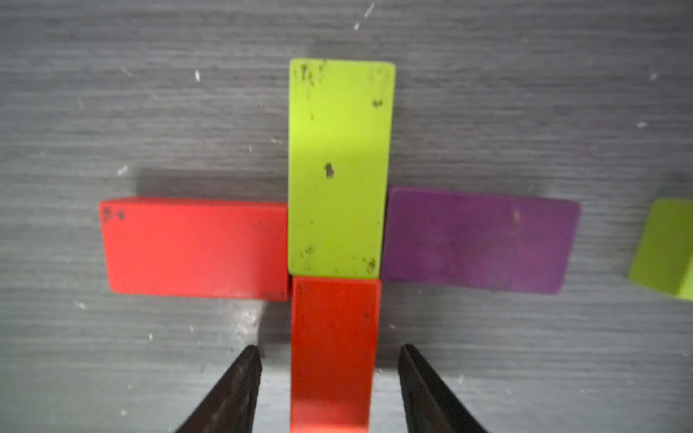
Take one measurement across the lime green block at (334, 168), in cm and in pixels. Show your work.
Actual span ≈ 2.8 cm
Edge pixels: (288, 166), (387, 171)
Span in pixels = √((387 - 288)² + (171 - 166)²) = 99 px
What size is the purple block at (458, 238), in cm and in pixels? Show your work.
Actual span ≈ 5.6 cm
Edge pixels: (384, 232), (571, 248)
Span in pixels = √((571 - 384)² + (248 - 232)²) = 188 px
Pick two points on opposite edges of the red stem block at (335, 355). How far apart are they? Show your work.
Actual span ≈ 2.8 cm
Edge pixels: (291, 354), (376, 356)
Span in pixels = √((376 - 291)² + (356 - 354)²) = 85 px
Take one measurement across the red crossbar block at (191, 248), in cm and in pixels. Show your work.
Actual span ≈ 5.9 cm
Edge pixels: (103, 245), (286, 252)
Span in pixels = √((286 - 103)² + (252 - 245)²) = 183 px
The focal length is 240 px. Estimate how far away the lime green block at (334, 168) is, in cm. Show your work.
Depth = focal length × actual span / span in pixels = 240 × 2.8 / 99 = 6.8 cm
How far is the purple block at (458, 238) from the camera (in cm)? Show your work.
Depth = focal length × actual span / span in pixels = 240 × 5.6 / 188 = 7.1 cm
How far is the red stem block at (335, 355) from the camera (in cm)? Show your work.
Depth = focal length × actual span / span in pixels = 240 × 2.8 / 85 = 7.9 cm
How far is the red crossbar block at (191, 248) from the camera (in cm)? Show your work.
Depth = focal length × actual span / span in pixels = 240 × 5.9 / 183 = 7.7 cm
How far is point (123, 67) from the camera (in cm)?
8.2
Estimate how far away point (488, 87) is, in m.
0.08
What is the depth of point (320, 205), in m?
0.07
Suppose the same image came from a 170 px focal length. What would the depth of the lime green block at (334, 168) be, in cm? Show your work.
Depth = focal length × actual span / span in pixels = 170 × 2.8 / 99 = 4.8 cm
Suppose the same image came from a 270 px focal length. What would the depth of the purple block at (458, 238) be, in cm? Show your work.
Depth = focal length × actual span / span in pixels = 270 × 5.6 / 188 = 8.0 cm
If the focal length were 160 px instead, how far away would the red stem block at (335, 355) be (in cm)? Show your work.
Depth = focal length × actual span / span in pixels = 160 × 2.8 / 85 = 5.3 cm
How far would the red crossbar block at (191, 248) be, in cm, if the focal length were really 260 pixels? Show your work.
Depth = focal length × actual span / span in pixels = 260 × 5.9 / 183 = 8.4 cm
